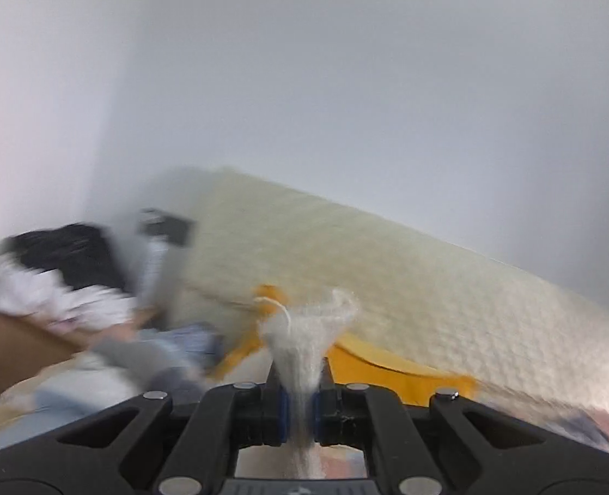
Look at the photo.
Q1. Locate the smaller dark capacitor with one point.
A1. Not in this picture.

Q2. Estimate the true distance between pixel (96,154) and pixel (20,322). I need it in cm. Number only.
A2. 66.4

Q3. How far from the camera would you say pixel (349,246) is? I need it in cm. Number only.
A3. 112.0

Q4. Looking at this photo, would you say pixel (442,219) is nearer to the camera than the cardboard box?
A4. Nope.

